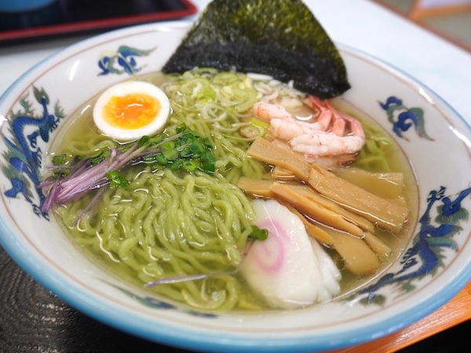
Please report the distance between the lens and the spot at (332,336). 15 cm
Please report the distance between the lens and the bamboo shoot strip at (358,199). 21 cm
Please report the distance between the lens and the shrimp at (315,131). 24 cm
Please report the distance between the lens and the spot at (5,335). 18 cm
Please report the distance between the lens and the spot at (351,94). 27 cm
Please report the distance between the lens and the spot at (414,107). 24 cm
